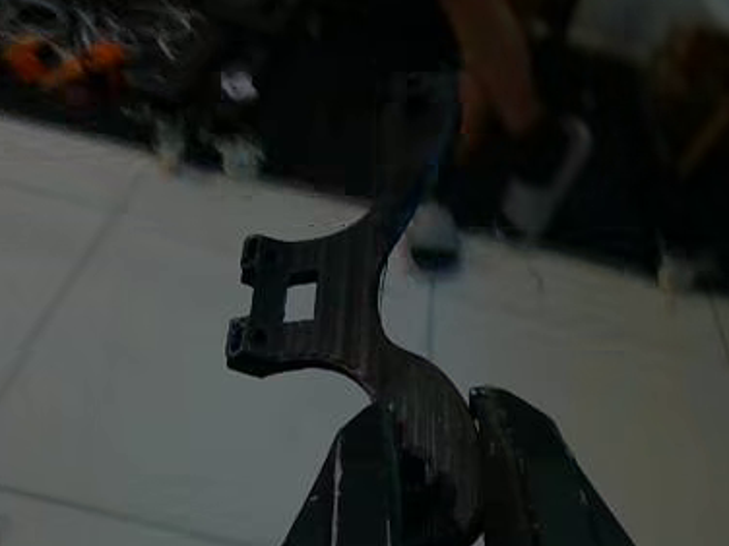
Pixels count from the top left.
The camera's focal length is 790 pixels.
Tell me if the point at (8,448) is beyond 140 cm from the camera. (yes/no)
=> no
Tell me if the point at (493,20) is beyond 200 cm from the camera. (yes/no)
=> no
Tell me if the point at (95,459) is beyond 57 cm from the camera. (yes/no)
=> yes
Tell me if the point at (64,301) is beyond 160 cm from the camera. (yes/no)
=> no
